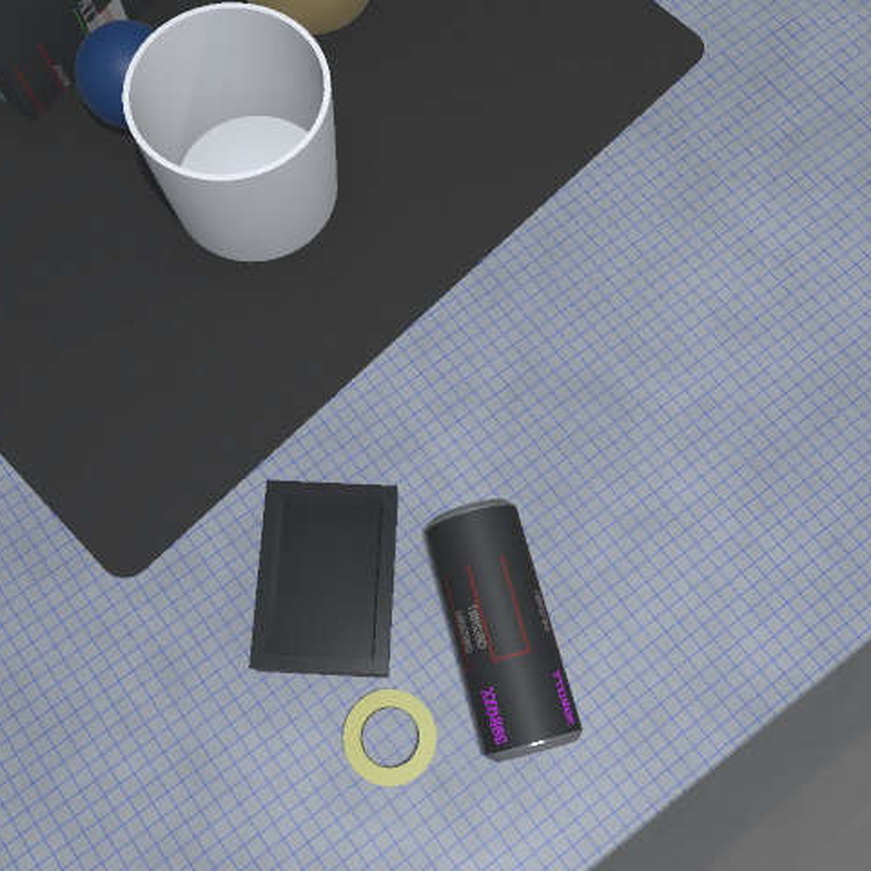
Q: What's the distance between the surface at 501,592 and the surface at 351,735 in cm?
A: approx. 11.4 cm
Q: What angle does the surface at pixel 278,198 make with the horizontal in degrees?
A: approx. 88°
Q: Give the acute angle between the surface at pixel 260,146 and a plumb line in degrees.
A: approx. 90°
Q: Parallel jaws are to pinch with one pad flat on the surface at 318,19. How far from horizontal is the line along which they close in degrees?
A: approx. 17°
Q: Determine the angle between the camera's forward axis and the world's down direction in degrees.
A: approx. 17°
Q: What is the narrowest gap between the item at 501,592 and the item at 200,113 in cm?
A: approx. 20.2 cm
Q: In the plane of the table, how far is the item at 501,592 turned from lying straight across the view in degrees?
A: approx. 75°
